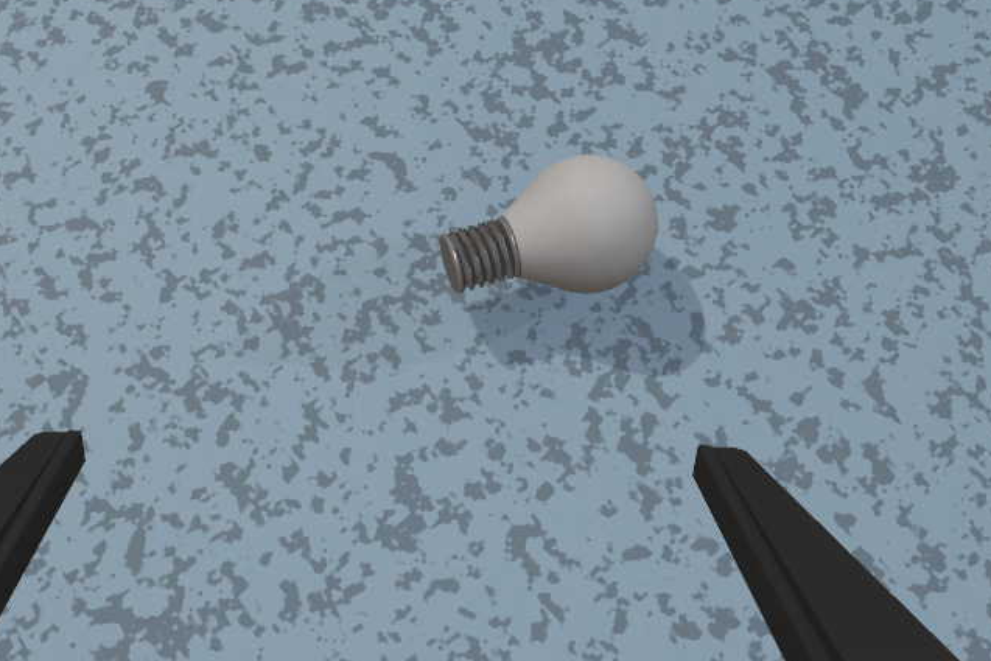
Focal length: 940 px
How should the TCP move, along its own three axes, to reach the bulb? I need it in metres.
Right: 0.030 meters / up: 0.004 meters / forward: 0.066 meters.

What distance separates the spot at pixel (971, 125) from the camera? I need it in metres.
Roughly 0.198 meters.

Please give the horizontal and the vertical move that line up the jaws with the spot at pixel (153, 638). I need it in metres.
Left: 0.041 meters / down: 0.060 meters.

distance left right from fingers to the spot at pixel (971, 125)? I need it in metres.
Right: 0.122 meters.

how far ahead of the gripper tips is the spot at pixel (153, 638) along its axis
I need it in metres.
Roughly 0.033 meters.

